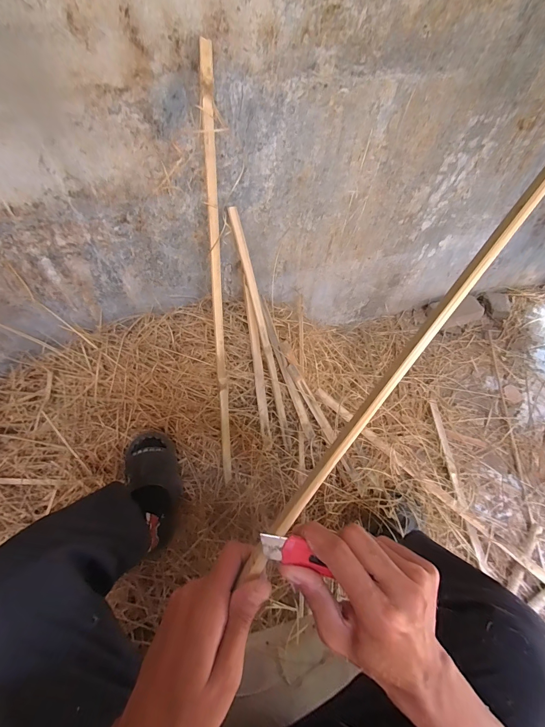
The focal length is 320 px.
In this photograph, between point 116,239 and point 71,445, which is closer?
point 116,239

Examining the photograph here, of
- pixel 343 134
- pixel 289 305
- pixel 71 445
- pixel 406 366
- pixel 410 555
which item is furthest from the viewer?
pixel 289 305

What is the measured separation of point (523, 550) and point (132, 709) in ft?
3.241

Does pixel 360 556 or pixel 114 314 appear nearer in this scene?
pixel 360 556

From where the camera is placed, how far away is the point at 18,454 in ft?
2.692

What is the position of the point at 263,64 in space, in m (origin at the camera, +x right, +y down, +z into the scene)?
(-0.016, -0.522, 0.562)

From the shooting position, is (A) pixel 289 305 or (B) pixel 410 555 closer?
(B) pixel 410 555

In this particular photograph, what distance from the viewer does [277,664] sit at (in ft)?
1.745

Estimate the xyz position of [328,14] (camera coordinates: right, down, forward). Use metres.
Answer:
(0.092, -0.576, 0.532)

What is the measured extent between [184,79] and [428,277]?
3.240 ft

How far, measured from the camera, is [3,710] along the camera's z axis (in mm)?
323

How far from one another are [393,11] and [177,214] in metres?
0.528

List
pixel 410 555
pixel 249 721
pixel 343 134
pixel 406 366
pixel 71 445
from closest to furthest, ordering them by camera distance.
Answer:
pixel 406 366 < pixel 410 555 < pixel 249 721 < pixel 343 134 < pixel 71 445

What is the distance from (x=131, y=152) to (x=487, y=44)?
2.376ft

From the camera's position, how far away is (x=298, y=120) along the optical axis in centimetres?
64.8

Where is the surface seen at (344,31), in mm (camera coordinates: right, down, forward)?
(124, -571, 555)

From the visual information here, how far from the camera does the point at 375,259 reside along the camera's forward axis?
1.039 m

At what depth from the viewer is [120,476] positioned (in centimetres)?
84.9

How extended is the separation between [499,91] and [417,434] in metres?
0.861

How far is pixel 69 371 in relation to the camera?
2.918ft

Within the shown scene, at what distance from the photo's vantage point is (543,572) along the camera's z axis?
0.808 m

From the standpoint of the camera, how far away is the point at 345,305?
46.83 inches

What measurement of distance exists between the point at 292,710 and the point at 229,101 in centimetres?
103.6
